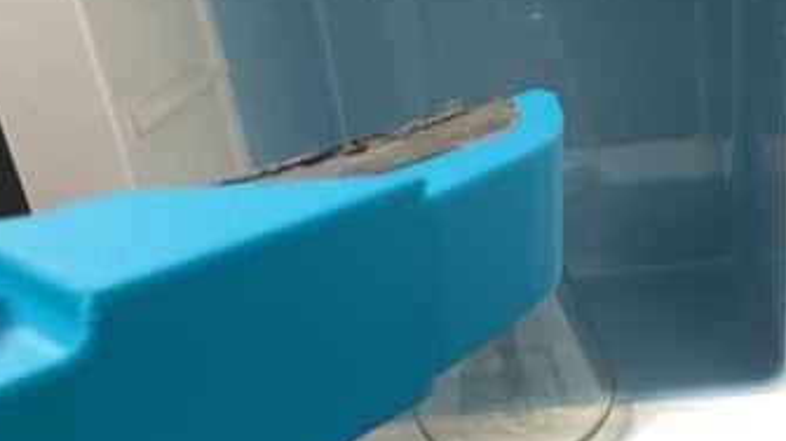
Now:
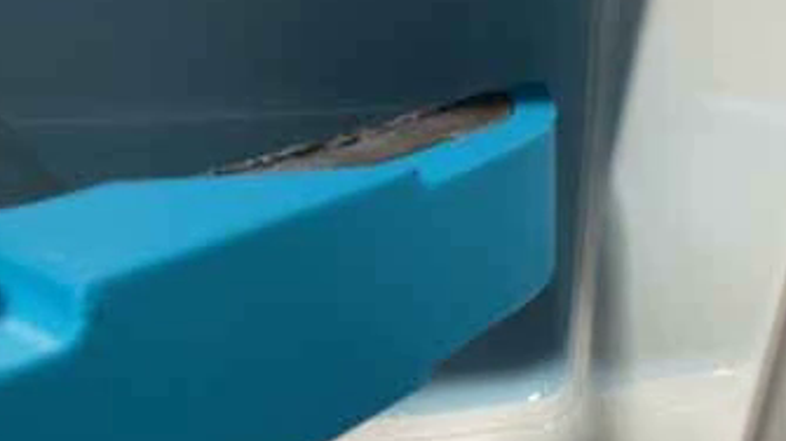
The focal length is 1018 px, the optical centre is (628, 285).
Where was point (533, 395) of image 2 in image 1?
[766, 392]
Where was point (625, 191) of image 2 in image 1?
out of view
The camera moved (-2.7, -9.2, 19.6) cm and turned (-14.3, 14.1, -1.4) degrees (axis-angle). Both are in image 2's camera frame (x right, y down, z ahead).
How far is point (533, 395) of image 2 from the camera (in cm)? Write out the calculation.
Same point in image 1: (766, 392)
Lens distortion: small
Corrected for the turn = (766, 392) rotated by (14.3, -14.1, 1.4) degrees = (513, 136)
Parallax in y = 136 - 395 = -259 px
Pixels from centre = 136 - 285 = -149 px
Depth = (focal length * move down - pixels from centre * move ahead) / parallax = (1018 * (-9.2) - (-149) * 19.6) / (-259) = (-9365.6 - (-2920.4)) / (-259) = -6445.2 / (-259) = 24.9 cm
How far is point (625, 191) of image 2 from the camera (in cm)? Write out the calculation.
Same point in image 1: out of view, so can't triangulate
Depth ≈ 18.0 cm
